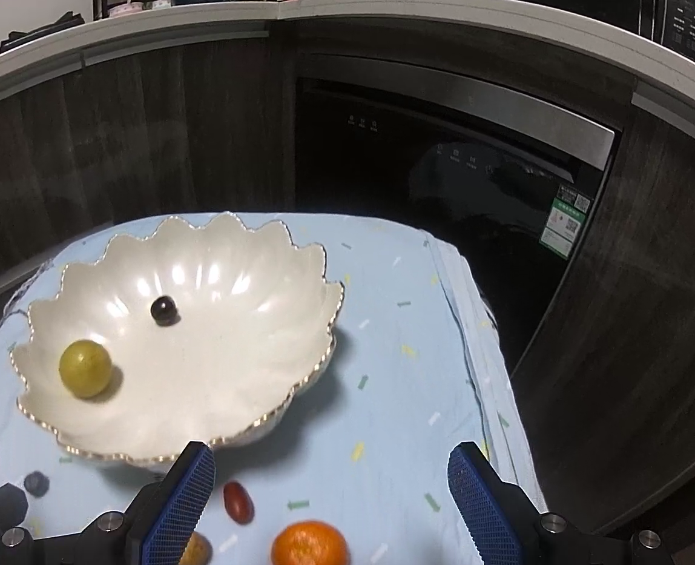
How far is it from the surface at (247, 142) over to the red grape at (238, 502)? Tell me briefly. 69.9cm
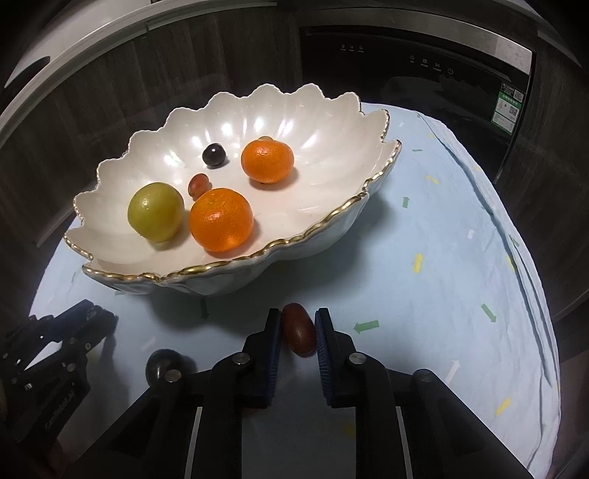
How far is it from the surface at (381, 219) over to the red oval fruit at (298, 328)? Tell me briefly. 10.7cm
